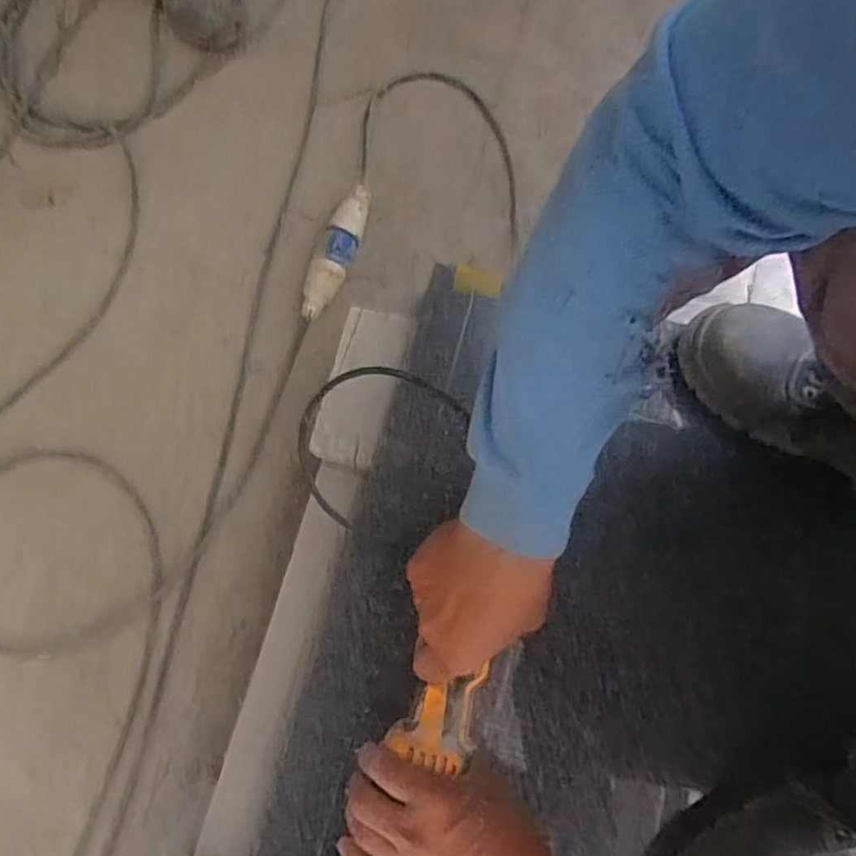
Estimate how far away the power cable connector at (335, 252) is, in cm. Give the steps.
Opposite edges: (365, 188), (305, 320)
True span: about 19.6 cm
Span in pixels = sqrt((365 - 305)^2 + (320 - 188)^2) = 145 px
Focal length: about 610 px
Distance from the camera = focal length * true span / span in pixels = 610 * 19.6 / 145 = 82.5 cm
